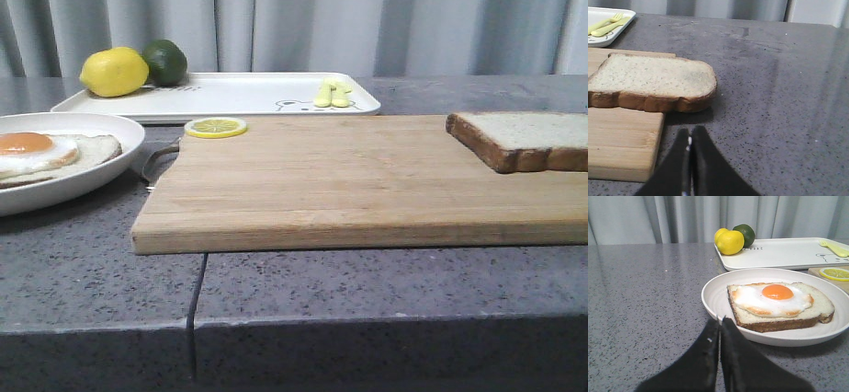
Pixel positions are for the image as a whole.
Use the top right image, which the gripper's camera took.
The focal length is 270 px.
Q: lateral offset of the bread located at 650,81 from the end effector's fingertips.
4.6 cm left
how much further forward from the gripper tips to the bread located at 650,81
16.5 cm
